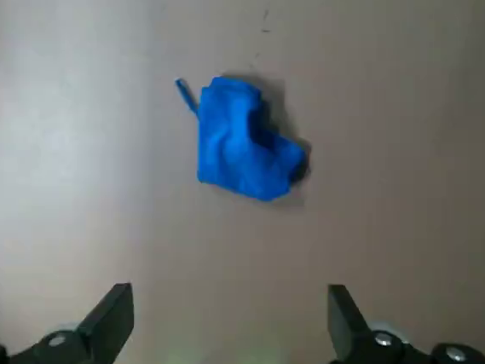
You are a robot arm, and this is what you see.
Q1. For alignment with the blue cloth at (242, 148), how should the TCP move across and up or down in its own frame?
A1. 2 mm to the left, 55 mm up

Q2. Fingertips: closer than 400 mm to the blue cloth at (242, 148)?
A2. Yes

